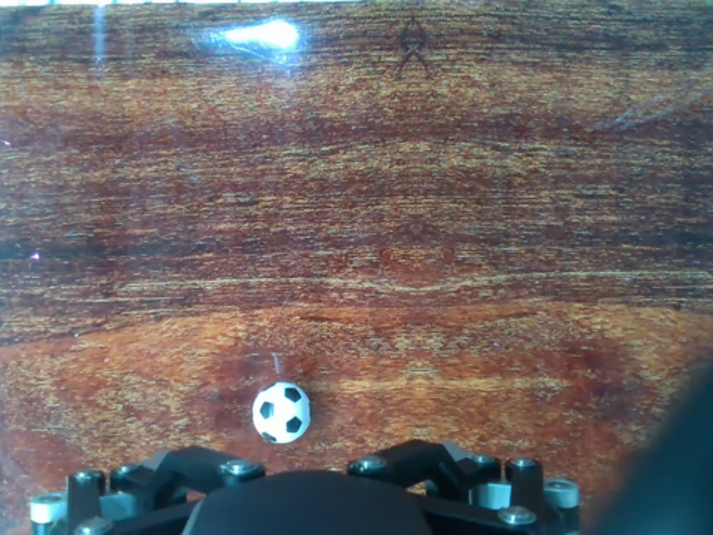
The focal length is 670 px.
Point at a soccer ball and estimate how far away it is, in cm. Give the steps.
Pixel: (281, 403)
Opposite edges: (281, 382), (281, 442)
Size in pixels = 442 - 382 = 60 px
Physical size: about 3.4 cm
Distance = focal length * physical size / size in pixels = 670 * 3.4 / 60 = 38.0 cm
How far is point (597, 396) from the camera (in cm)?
42.8
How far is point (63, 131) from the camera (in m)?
0.42
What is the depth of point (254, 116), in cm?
42.4
